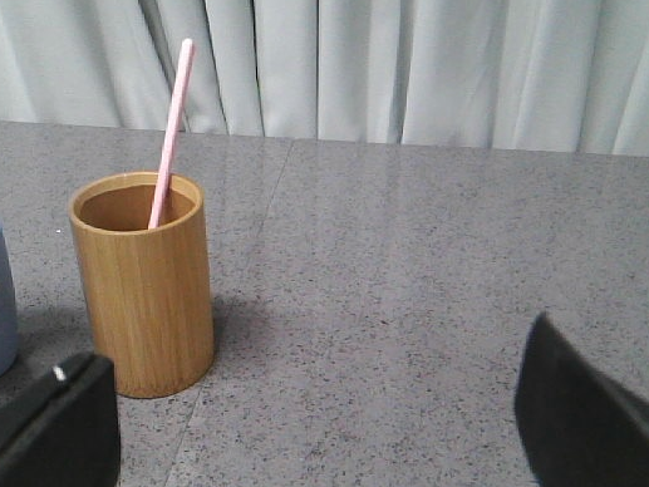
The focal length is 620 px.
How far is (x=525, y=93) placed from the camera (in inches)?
29.24

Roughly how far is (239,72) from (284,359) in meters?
0.438

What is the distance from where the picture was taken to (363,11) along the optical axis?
2.383ft

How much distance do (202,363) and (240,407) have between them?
0.042 m

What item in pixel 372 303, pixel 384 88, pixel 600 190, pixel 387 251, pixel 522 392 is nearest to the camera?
pixel 522 392

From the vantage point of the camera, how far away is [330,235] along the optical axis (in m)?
0.600

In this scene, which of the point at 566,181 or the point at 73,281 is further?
the point at 566,181

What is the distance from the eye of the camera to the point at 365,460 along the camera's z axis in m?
0.379

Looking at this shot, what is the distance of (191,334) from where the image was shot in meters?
0.404

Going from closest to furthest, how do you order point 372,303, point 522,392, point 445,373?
1. point 522,392
2. point 445,373
3. point 372,303

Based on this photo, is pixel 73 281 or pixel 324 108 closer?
pixel 73 281

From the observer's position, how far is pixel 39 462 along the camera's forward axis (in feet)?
0.287

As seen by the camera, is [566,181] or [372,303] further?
[566,181]

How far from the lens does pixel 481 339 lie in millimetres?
475

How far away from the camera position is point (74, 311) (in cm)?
49.0

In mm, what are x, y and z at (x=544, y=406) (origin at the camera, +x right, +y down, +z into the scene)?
(36, 27, 106)

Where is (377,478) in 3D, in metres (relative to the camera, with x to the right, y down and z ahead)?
(0.030, 0.137, 0.369)

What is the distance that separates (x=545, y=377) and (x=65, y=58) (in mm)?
807

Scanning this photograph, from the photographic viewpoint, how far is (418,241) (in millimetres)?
592

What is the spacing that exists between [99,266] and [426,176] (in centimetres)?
44.1

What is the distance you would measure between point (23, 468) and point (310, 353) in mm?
377

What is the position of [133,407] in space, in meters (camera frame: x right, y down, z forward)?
(-0.125, 0.107, 0.407)

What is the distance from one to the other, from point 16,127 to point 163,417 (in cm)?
58.0
